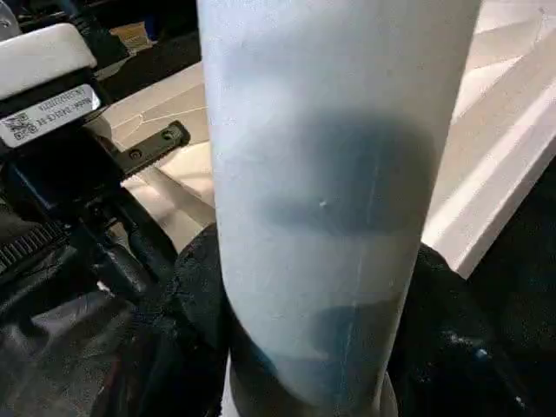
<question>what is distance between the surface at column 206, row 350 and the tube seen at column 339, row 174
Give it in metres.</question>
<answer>0.042 metres</answer>
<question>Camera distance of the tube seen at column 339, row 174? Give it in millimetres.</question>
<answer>Around 54 millimetres.</answer>
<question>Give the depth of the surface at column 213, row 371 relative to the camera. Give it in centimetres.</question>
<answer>About 6.8 centimetres.</answer>
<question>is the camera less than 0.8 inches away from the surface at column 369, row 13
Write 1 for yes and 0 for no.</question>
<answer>0</answer>
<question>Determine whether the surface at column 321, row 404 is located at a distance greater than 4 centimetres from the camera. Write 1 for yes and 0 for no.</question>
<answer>1</answer>
